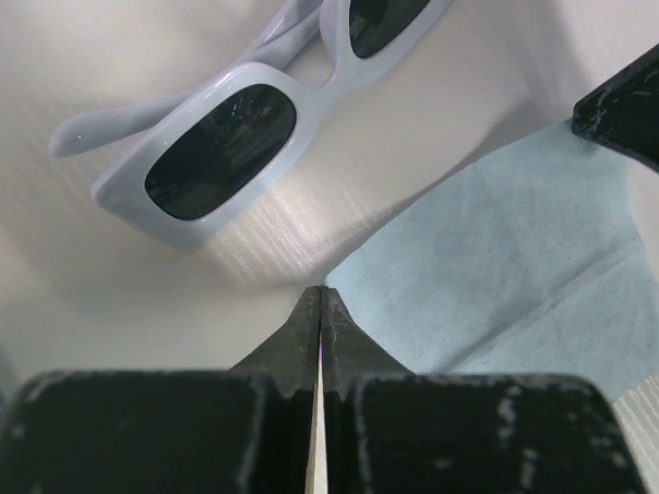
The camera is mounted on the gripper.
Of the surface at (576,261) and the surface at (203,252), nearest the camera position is the surface at (203,252).
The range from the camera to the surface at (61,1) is 12.7cm.
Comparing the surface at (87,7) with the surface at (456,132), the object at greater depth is the surface at (456,132).
